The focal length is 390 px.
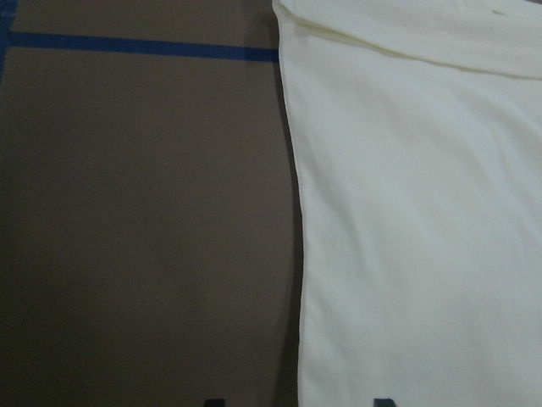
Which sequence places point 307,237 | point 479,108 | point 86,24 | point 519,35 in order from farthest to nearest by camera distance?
point 519,35
point 479,108
point 86,24
point 307,237

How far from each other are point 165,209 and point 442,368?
0.543 ft

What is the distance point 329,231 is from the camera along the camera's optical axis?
21.7cm

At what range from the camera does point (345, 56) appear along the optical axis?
25.6cm

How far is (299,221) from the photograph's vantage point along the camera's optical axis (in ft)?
0.712

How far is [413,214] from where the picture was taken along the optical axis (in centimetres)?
22.8

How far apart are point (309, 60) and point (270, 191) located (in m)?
0.093

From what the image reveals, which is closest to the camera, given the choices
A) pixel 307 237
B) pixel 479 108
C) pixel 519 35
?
pixel 307 237

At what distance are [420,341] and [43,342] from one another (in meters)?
0.183

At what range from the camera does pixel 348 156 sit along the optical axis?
0.233m

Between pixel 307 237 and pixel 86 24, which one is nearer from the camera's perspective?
pixel 307 237

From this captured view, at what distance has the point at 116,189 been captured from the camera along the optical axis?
8.13 inches

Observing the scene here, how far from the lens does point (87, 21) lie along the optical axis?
0.777 ft

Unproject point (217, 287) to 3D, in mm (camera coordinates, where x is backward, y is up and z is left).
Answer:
(-199, -41, 27)

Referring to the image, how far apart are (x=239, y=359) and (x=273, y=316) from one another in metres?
0.026

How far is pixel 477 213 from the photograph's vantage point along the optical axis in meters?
0.235

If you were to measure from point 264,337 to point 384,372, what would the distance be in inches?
2.48

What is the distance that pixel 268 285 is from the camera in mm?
203

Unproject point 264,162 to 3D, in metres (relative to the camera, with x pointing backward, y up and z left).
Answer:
(-0.225, 0.025, 0.004)

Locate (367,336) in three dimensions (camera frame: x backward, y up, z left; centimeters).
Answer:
(-20.2, -6.7, -4.9)

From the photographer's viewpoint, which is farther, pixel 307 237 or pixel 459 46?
pixel 459 46

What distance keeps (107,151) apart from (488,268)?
0.222 meters

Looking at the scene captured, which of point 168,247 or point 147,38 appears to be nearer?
point 168,247
